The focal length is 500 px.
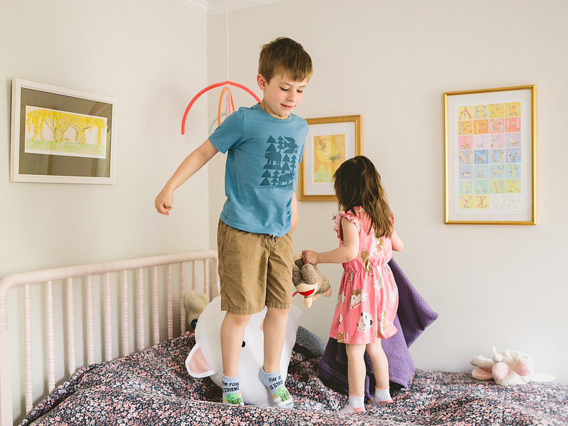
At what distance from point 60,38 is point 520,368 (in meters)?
2.25

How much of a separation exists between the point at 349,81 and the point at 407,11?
41 cm

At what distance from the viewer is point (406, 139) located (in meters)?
2.39

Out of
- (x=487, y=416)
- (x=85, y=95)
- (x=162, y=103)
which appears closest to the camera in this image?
(x=487, y=416)

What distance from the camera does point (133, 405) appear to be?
1.60 metres

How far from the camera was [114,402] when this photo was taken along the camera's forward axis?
5.32ft

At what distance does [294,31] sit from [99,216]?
1.37m

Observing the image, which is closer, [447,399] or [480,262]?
[447,399]

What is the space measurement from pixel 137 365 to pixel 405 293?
3.71 ft

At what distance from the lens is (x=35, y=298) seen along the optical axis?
1.88m

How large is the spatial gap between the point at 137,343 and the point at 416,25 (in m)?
1.95

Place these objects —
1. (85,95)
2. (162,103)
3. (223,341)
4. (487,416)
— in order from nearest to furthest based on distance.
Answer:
(487,416)
(223,341)
(85,95)
(162,103)

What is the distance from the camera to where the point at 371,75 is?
2449mm

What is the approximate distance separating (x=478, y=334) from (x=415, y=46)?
1346 mm

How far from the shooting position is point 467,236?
7.51ft

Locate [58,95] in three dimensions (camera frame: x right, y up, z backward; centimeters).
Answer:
(-88, 46, -194)

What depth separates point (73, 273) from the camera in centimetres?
190

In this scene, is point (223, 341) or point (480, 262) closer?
point (223, 341)

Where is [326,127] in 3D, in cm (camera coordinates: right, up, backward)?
(21, 43, -255)

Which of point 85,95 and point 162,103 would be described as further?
point 162,103

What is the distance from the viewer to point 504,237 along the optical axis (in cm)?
222

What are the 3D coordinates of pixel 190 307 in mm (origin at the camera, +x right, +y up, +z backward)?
(-450, -456, -2411)

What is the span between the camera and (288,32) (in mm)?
2646
